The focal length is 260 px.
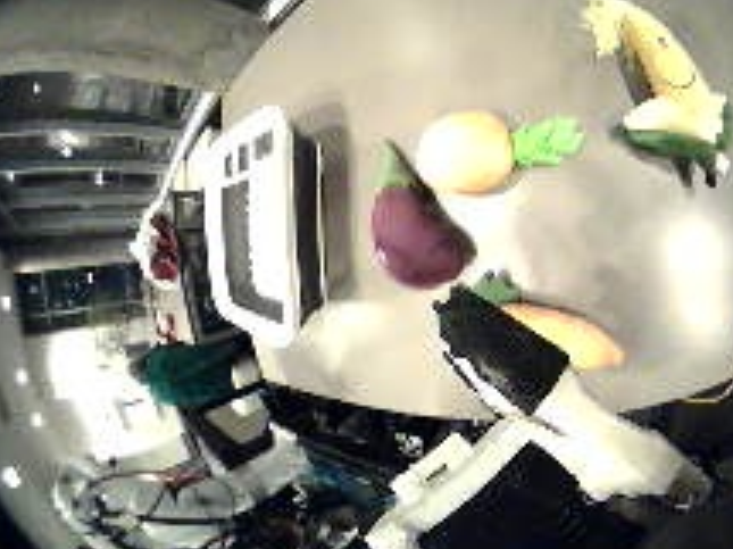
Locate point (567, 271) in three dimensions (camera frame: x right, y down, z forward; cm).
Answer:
(22.1, 0.3, 23.4)

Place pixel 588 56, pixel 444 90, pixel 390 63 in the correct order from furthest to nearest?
pixel 390 63
pixel 444 90
pixel 588 56

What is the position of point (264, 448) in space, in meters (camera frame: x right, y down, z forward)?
(-0.346, 0.586, 0.748)

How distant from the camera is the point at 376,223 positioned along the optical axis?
0.966 feet

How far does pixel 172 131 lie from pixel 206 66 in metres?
1.97

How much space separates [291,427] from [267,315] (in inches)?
13.39

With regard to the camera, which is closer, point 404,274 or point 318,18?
point 404,274

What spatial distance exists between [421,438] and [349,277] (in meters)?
0.31

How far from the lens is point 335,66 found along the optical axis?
38.2cm

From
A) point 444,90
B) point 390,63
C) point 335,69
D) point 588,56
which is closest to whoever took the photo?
point 588,56

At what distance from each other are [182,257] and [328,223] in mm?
1373

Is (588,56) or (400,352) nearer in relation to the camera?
(588,56)

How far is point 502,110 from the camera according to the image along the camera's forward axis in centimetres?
24.0

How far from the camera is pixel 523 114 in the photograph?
0.23 metres

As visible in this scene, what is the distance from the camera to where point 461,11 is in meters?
0.23

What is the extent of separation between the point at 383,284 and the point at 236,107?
713mm

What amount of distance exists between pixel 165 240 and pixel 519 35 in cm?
187.7

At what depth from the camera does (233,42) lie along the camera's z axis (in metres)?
0.96

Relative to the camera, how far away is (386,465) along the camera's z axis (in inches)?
16.05

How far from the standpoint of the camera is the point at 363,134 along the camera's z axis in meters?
0.37

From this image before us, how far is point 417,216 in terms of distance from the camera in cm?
27.3

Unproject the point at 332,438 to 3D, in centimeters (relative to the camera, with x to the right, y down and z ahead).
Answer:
(-8.3, 37.9, 54.6)

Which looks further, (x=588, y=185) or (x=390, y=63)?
(x=390, y=63)
